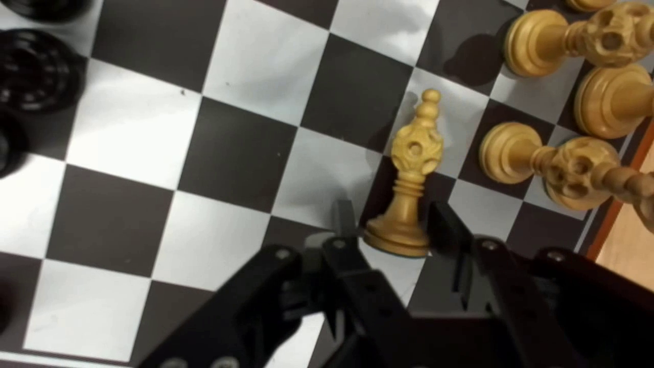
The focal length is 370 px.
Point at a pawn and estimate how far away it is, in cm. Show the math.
Position in the image: (42, 67)
Endpoints: (41, 31), (41, 112)
Size in the image = 112 - 31 = 81 px
Physical size ≈ 2.6 cm
Distance from the camera = focal length * physical size / size in the image = 370 * 2.6 / 81 = 11.9 cm
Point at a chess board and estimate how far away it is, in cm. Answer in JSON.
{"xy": [248, 101], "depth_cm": 14.9}
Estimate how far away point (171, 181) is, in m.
0.149
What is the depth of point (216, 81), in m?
0.144
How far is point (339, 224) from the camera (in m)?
0.142
